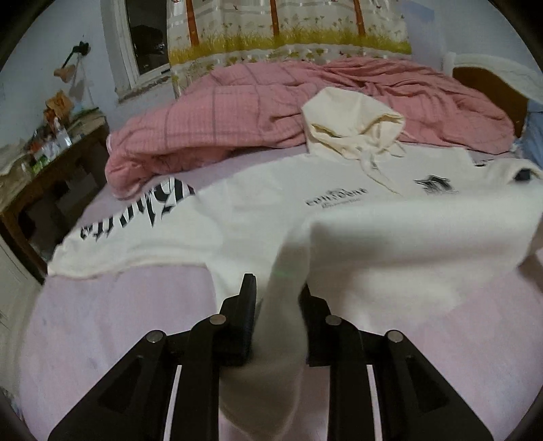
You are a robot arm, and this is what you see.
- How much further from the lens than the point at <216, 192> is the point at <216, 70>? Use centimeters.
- Roughly 18.3 cm.
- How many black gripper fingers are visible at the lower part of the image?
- Two fingers.
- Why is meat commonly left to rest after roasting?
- Resting allows the juices to redistribute, so that the meat remains moist when it is carved.
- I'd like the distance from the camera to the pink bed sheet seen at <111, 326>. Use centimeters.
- Looks like 19.8 cm.
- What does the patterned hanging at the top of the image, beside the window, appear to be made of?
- It appears to be made of fabric.
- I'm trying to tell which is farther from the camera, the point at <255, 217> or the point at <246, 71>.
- Probably the point at <246, 71>.
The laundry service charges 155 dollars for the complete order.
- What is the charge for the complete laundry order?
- The charge is 155 dollars.
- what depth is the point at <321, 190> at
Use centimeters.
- 34.6 cm, roughly.
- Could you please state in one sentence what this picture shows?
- A black gripper is holding part of a white hooded garment that is spread out on a bed, with a rumpled pink cover behind it.
